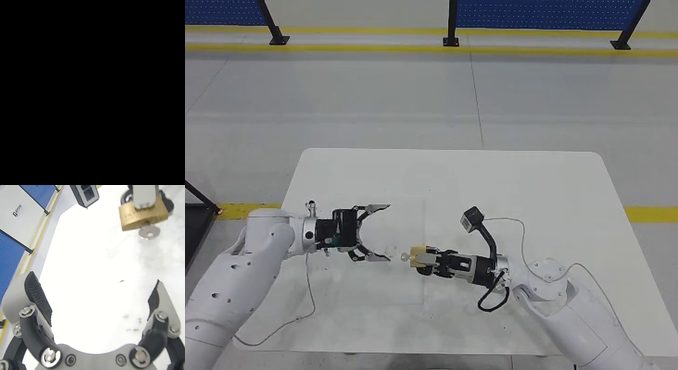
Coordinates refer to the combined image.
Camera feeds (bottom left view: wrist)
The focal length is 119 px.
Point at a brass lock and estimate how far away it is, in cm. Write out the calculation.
Location: (134, 218)
Edges: (119, 217), (165, 207)
Size in pixels = sqrt((165 - 119)^2 + (217 - 207)^2) = 47 px
Physical size ≈ 4.5 cm
Depth = focal length * physical size / size in pixels = 119 * 4.5 / 47 = 11.4 cm
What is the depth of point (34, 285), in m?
0.102
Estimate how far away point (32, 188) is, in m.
2.882
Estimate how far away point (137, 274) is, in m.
0.255
